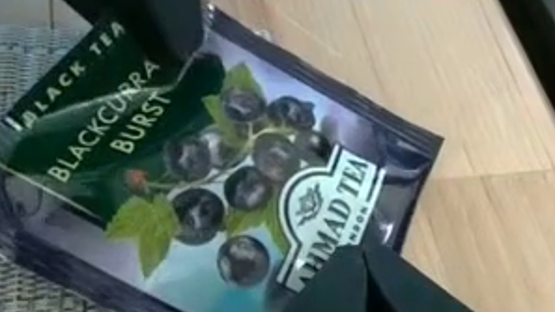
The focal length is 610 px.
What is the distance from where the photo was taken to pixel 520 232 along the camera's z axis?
0.129 m

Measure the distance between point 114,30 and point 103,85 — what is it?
11 mm

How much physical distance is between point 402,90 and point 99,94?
7.0 centimetres

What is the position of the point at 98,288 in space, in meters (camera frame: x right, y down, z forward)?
(-0.030, 0.022, 0.100)

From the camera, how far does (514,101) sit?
0.150 metres

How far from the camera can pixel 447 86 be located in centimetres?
14.7

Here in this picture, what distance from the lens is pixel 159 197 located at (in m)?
0.108

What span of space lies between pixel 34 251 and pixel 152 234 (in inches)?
0.76

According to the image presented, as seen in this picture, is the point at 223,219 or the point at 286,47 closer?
the point at 223,219

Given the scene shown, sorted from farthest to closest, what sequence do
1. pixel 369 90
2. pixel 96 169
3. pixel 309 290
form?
pixel 369 90
pixel 96 169
pixel 309 290

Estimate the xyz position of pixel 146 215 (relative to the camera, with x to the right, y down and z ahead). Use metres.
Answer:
(-0.023, 0.011, 0.106)

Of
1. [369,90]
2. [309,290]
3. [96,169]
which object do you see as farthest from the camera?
[369,90]

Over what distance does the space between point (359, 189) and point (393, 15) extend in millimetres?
61

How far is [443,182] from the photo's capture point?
131 mm

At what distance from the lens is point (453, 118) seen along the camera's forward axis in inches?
5.61

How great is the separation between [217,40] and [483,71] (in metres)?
0.071

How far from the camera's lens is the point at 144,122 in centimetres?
11.2

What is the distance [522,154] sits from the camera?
0.141 meters

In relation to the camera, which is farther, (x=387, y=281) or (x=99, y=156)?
(x=99, y=156)

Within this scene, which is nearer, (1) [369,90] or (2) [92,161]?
(2) [92,161]

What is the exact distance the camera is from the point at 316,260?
0.107 metres

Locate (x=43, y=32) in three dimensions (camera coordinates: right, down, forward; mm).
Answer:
(-49, -26, 128)

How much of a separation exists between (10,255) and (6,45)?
4.7cm
